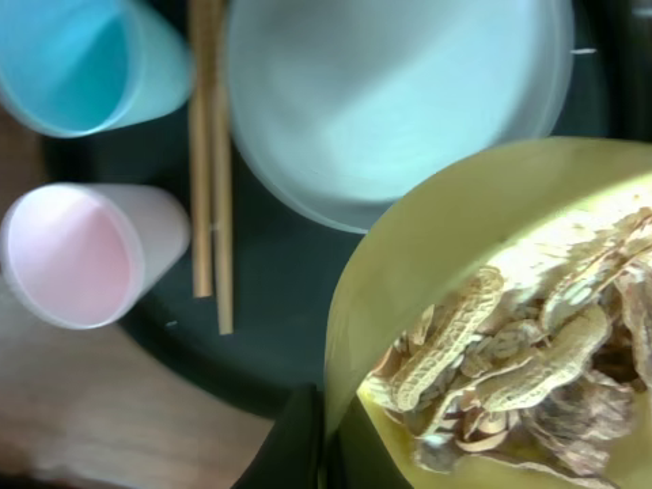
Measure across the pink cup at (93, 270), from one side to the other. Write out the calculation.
True span ~ 7.3 cm
Opposite edges: (92, 327), (95, 185)
Span in the image = sqrt((95 - 92)**2 + (327 - 185)**2) = 142 px
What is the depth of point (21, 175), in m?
0.318
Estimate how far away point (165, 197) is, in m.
0.285
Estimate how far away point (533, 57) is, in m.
0.245
